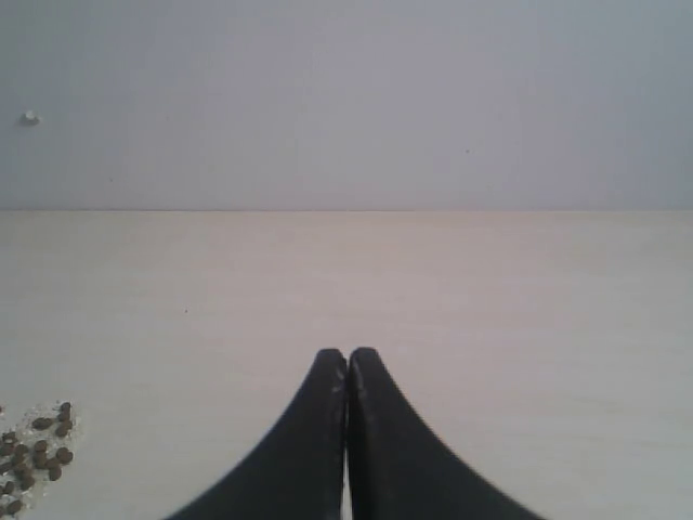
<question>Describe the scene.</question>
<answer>A pale, mostly empty surface stretches back to a plain bluish-grey wall. Dark gripper fingers point in from the bottom centre. A cluster of small brown bean-like pieces lies at the lower left, partly cut off by the edge of the photo.</answer>
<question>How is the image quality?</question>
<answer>The light is dim and even, and the picture looks a little soft.</answer>
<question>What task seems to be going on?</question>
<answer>Possibly picking up or gathering small items</answer>
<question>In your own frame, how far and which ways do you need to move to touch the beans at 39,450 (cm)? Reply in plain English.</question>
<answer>Your fingertips get to the beans at 39,450 if you move the hand 20.1cm left, 18.6cm down and 18.9cm forward.</answer>
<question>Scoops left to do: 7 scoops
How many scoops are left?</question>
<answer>7 scoops</answer>
